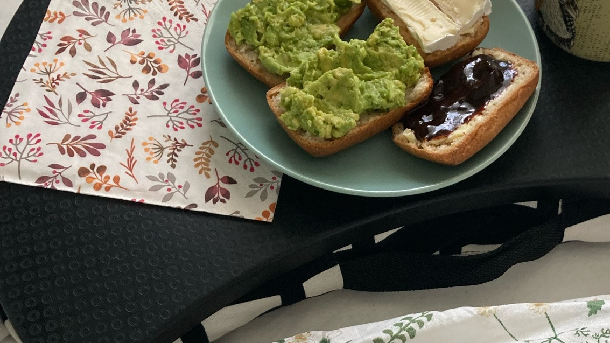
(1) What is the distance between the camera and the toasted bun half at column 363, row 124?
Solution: I'd estimate 66.7 centimetres.
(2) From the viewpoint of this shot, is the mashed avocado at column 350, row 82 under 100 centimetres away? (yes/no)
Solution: Yes.
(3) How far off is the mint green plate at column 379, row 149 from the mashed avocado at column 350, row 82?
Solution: Estimated: 4.4 centimetres.
